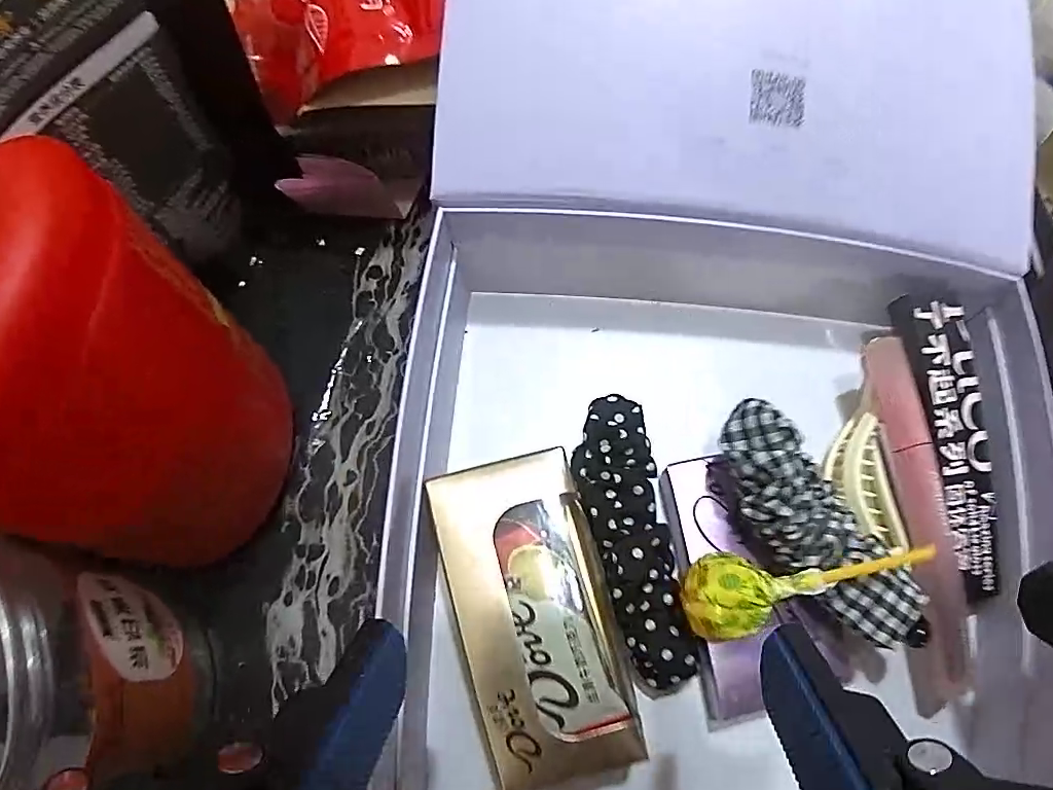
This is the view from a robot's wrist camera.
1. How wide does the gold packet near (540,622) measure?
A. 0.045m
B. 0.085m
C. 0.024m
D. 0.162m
A
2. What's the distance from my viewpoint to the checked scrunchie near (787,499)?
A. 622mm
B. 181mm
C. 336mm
B
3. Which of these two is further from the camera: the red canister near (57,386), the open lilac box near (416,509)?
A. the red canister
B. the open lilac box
B
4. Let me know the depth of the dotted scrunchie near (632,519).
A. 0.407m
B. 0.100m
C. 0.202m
C
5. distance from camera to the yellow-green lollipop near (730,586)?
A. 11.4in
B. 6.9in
B
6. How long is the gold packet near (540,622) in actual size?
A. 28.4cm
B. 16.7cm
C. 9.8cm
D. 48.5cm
C
